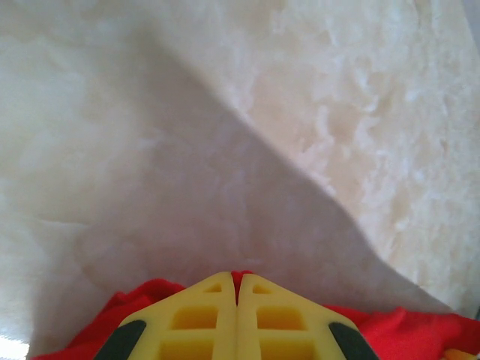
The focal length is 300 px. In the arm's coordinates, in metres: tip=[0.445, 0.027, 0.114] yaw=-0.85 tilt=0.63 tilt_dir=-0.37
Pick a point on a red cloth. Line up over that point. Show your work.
Red cloth: at (400, 334)
Where the gripper would land: (147, 215)
Error right in the picture ≈ 0.256 m
Error up in the picture ≈ -0.165 m
Picture right, in the arm's axes = (cos(yaw), sin(yaw)) = (cos(-0.85), sin(-0.85)) = (0.660, -0.751)
Picture up, in the arm's axes = (-sin(yaw), cos(yaw)) = (0.751, 0.660)
Move = error right × picture right + error up × picture up = 0.256 × (0.660, -0.751) + (-0.165) × (0.751, 0.660) = (0.045, -0.301) m
New position = tip + move = (0.445, 0.027) + (0.045, -0.301) = (0.490, -0.274) m
Distance to move = √(0.045² + (-0.301)²) = 0.304 m
Lined up before moving (within 0.02 m)? 0.304 ≥ 0.02, so no
